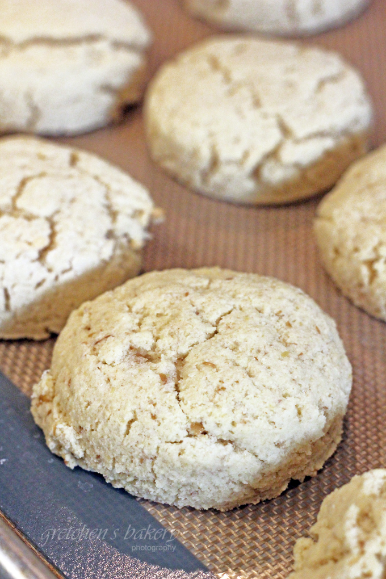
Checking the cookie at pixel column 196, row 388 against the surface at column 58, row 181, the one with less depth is the cookie at pixel column 196, row 388.
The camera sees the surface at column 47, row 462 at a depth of 222 millimetres.
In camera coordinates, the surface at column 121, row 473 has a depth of 211 millimetres.
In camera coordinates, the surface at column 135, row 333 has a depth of 218 millimetres.
